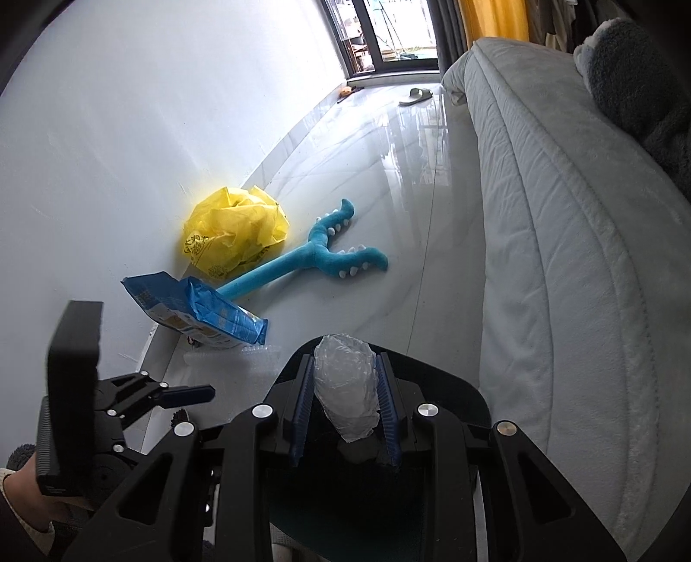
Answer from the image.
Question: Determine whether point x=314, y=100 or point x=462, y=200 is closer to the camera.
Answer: Point x=462, y=200.

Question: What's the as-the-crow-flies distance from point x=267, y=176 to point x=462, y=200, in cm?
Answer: 80.3 centimeters.

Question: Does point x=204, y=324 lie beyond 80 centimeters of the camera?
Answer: Nope.

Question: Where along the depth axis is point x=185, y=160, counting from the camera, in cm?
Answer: 67.5 centimeters.

